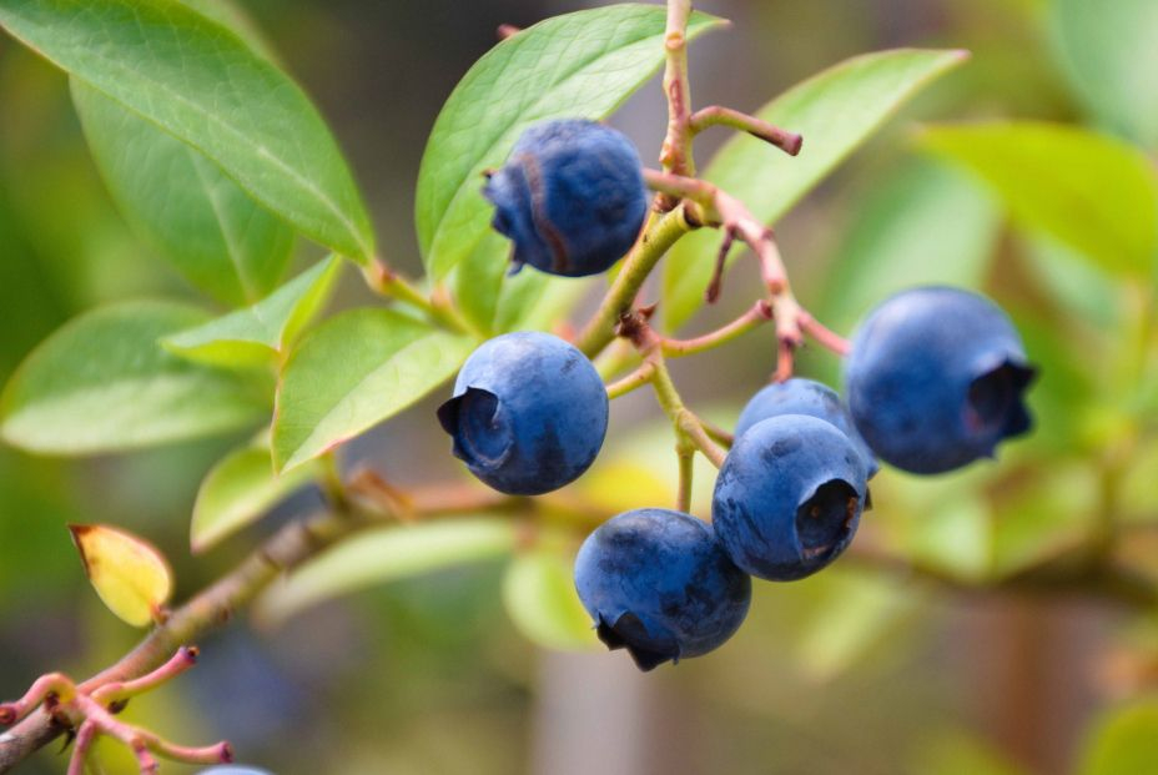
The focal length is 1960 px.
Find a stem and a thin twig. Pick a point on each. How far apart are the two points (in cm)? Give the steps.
Stem: at (766, 257), depth ≈ 14.2 cm
Thin twig: at (746, 126), depth ≈ 14.8 cm
Offset across the image ≈ 1.0 cm
Depth offset = 14.8 − 14.2 = 0.6 cm
Distance = √(offset across the image² + depth offset²) = √(1.0² + 0.6²) = 1.2 cm
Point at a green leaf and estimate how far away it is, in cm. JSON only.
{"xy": [825, 146], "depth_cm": 18.5}
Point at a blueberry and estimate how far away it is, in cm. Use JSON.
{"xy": [937, 380], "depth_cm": 15.4}
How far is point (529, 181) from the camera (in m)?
0.139
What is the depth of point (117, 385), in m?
0.196
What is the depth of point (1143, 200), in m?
0.225
